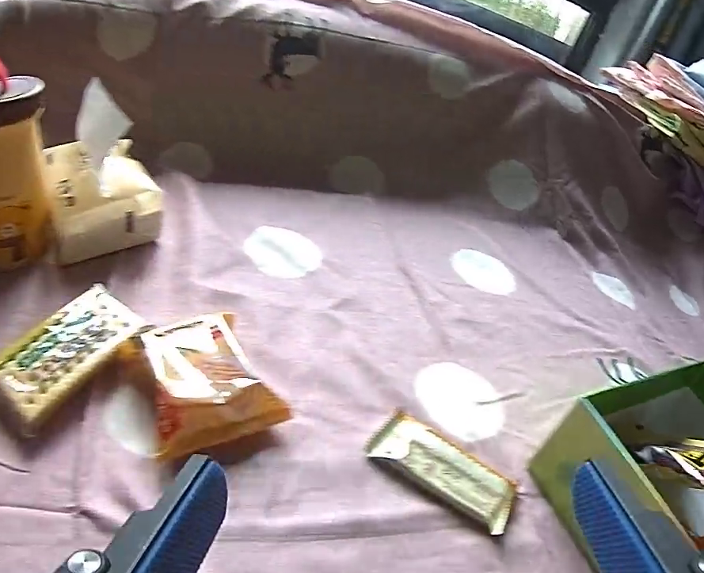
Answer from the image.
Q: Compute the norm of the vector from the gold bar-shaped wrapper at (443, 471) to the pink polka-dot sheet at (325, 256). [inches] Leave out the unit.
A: 8.8
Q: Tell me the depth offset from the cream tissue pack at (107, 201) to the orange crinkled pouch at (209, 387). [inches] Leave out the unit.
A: -3.2
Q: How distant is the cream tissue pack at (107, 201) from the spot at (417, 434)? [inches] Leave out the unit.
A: 10.9
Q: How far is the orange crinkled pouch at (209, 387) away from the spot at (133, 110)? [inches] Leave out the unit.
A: 14.8
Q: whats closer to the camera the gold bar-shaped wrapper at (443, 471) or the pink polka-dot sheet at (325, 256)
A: gold bar-shaped wrapper
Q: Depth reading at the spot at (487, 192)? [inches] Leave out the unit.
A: 23.2
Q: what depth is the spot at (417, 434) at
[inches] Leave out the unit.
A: 11.2
